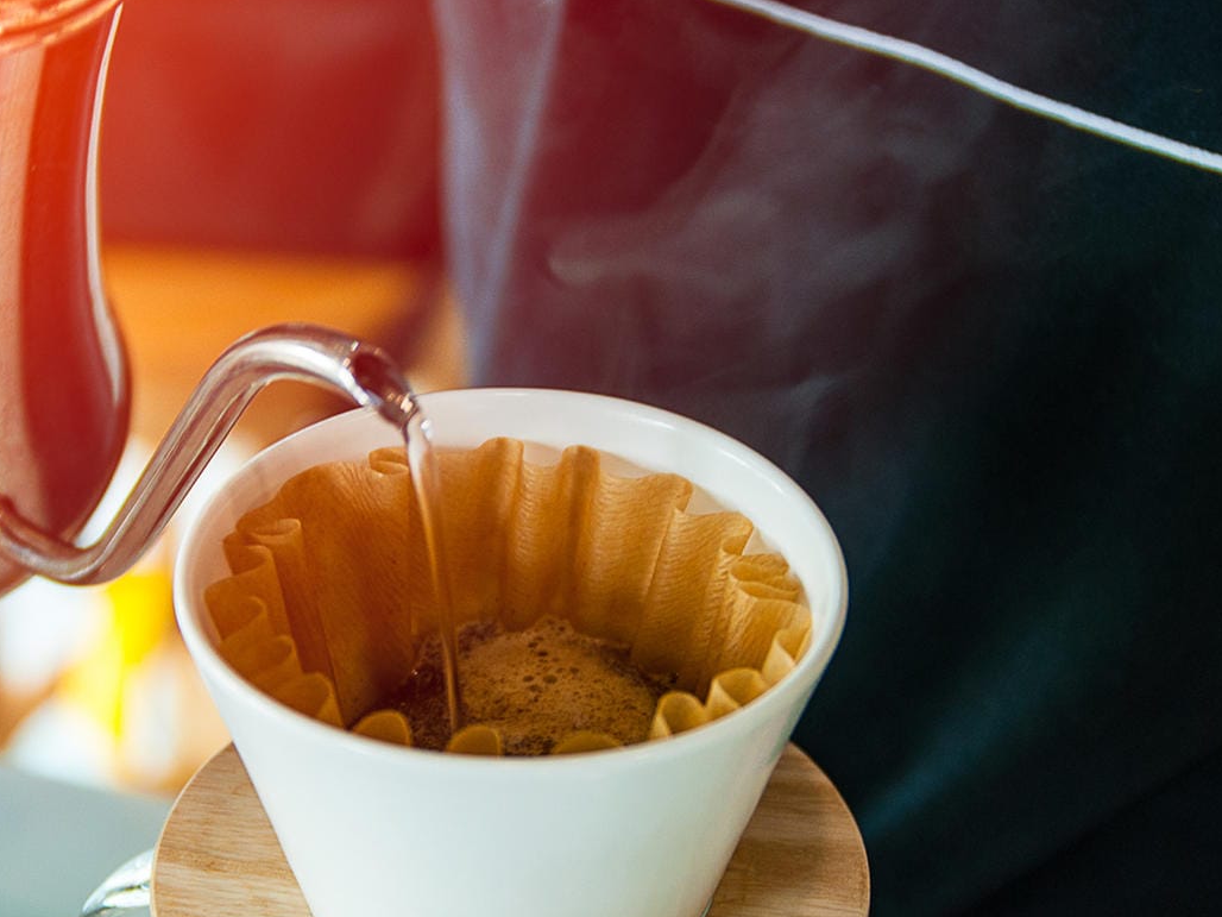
Judging from the image, the coffee grounds at (530, 688) is about 47 millimeters long.
The span of the fluted paper coffee filter at (510, 576) along its longest direction is 101 millimeters.
The coffee grounds at (530, 688) sits 369 millimeters from the camera.
The z-distance from the camera to the fluted paper coffee filter at (510, 576) is 389 millimeters.
